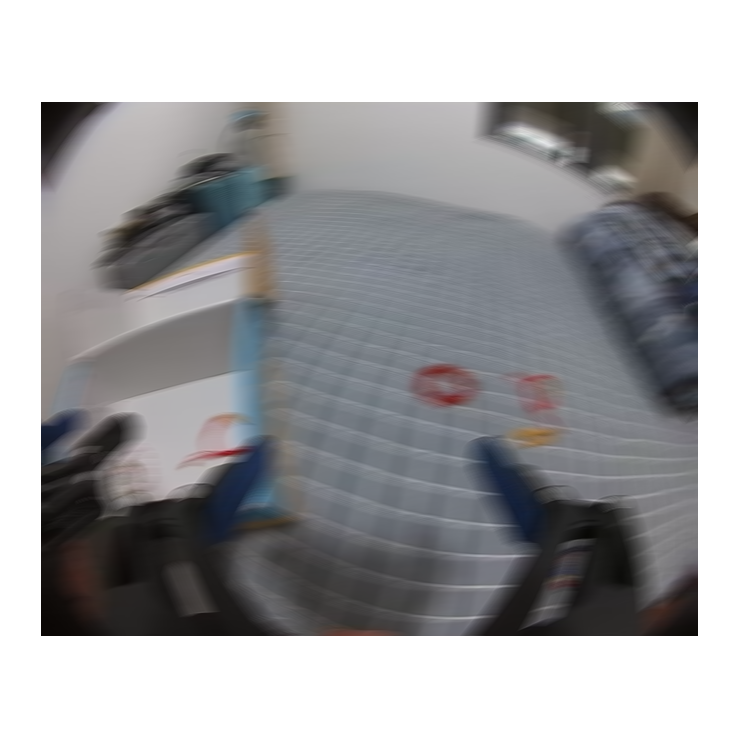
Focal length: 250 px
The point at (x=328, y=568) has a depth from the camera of 184mm.
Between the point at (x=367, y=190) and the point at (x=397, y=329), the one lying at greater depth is the point at (x=367, y=190).
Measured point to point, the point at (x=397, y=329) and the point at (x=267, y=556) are 382mm apart.
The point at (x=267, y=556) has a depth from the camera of 185mm.
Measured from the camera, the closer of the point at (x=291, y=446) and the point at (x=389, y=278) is the point at (x=291, y=446).
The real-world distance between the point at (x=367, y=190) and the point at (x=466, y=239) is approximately 570mm.
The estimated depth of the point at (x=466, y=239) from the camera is 765mm.
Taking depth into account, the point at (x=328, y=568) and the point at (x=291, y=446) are 147mm apart.
